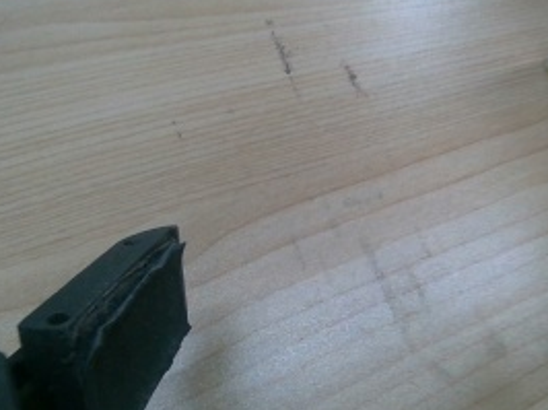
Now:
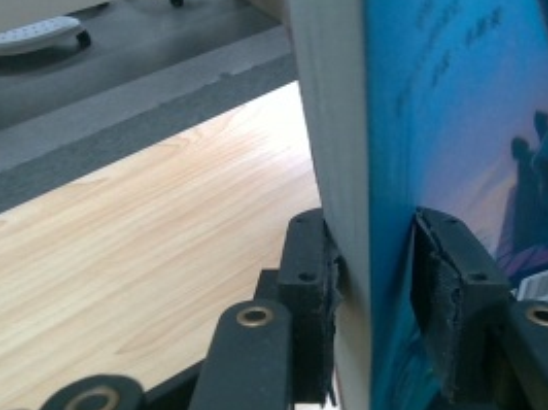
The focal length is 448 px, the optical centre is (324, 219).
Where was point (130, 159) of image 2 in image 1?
out of view
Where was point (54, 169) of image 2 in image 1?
out of view
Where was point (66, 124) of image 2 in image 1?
out of view
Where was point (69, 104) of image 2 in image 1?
out of view
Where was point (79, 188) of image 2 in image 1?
out of view
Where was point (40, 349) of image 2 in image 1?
out of view
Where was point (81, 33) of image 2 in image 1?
out of view
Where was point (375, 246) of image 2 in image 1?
moved
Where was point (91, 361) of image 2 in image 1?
out of view
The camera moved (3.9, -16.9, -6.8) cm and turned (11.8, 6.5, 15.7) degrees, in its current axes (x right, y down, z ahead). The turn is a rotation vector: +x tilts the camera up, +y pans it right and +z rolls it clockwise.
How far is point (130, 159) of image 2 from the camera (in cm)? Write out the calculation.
In image 1: out of view, so can't triangulate
Depth by eye ~ 41.5 cm
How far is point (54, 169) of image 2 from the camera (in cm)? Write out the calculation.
In image 1: out of view, so can't triangulate
Depth by eye ~ 125.9 cm
